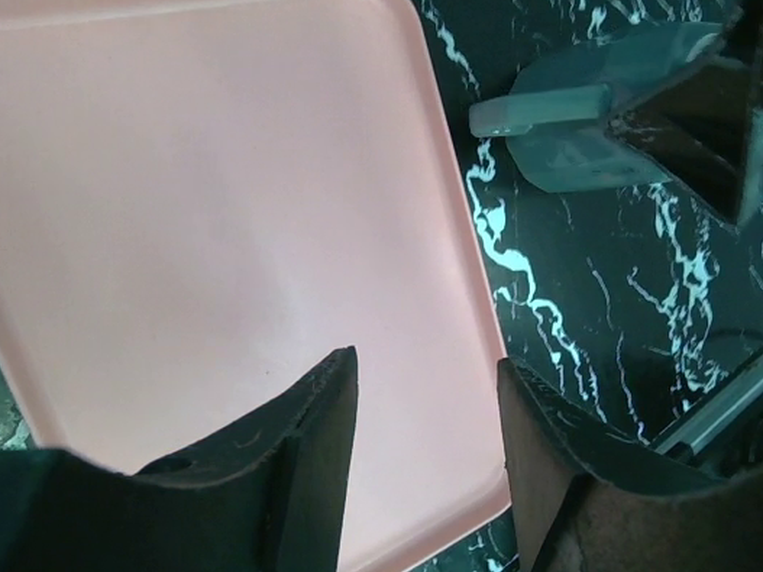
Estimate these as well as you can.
Along the gripper's pointing direction, the pink tray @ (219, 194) lies ahead of the fingertips by 11.9 centimeters.
To reach the pink tray, the hand has to go left.
